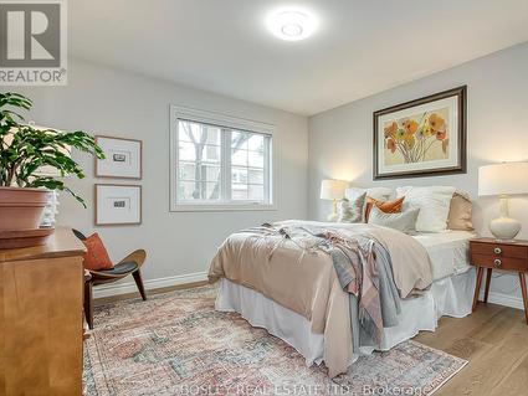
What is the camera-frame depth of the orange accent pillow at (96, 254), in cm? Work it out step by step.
Opposite edges: (96, 232), (96, 270)
Actual size parallel to the image plane ≈ 34.1 cm
Size in pixels = 270 - 232 = 38 px
Focal length ≈ 310 px
Distance from the camera = focal length × actual size / size in pixels = 310 × 34.1 / 38 = 278.2 cm
